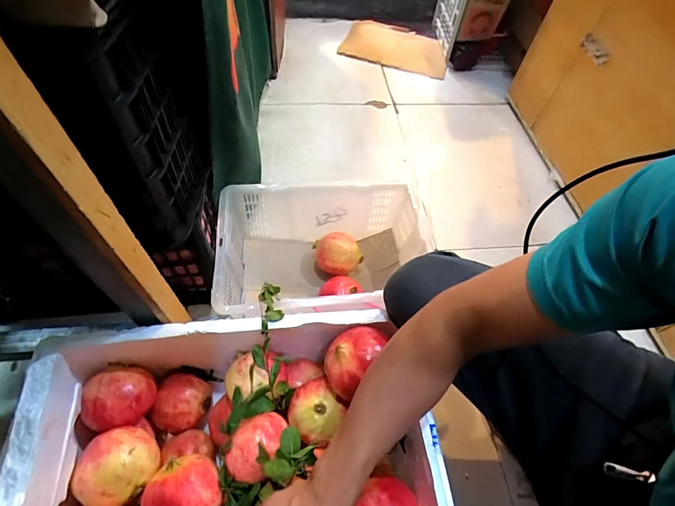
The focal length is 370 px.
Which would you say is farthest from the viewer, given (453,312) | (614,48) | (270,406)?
(614,48)

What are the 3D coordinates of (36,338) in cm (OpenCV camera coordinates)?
(-51.1, 14.6, 62.2)

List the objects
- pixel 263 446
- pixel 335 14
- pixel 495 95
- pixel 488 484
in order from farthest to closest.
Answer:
1. pixel 335 14
2. pixel 495 95
3. pixel 488 484
4. pixel 263 446

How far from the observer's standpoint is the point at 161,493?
462mm

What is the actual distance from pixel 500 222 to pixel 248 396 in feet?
2.562

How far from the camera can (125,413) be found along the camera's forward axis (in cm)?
54.2

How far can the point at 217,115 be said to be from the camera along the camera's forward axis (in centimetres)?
57.1

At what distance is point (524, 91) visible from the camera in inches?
44.50

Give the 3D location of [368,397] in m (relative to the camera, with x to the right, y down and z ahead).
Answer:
(0.033, 0.158, 0.399)

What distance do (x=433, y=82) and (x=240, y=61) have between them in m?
0.947

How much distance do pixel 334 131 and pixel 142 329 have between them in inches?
34.34

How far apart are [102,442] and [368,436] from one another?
36.9 cm

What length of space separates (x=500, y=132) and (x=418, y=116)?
0.982 feet

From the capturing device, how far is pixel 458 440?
699 millimetres

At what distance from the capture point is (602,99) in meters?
0.993

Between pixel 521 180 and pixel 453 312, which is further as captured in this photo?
pixel 521 180

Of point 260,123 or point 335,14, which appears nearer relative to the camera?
point 260,123

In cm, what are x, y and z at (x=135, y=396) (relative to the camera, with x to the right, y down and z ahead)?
(-30.6, 21.7, 55.3)

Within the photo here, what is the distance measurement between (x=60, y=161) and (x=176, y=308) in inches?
13.59

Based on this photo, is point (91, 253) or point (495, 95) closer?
point (91, 253)

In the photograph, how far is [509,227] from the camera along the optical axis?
0.973 m

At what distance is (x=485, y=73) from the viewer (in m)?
1.405

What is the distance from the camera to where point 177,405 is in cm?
59.2
